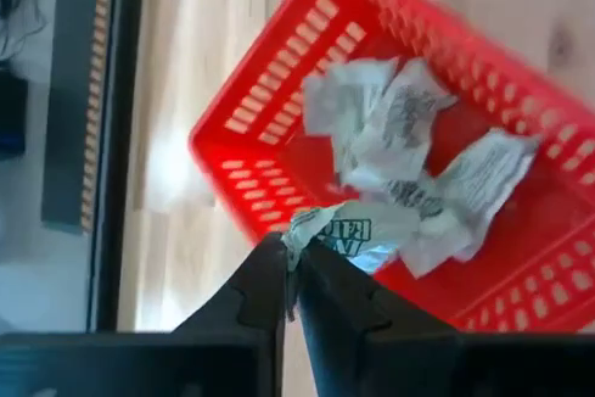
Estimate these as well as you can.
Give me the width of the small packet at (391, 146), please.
About 0.025m, judging by the image.
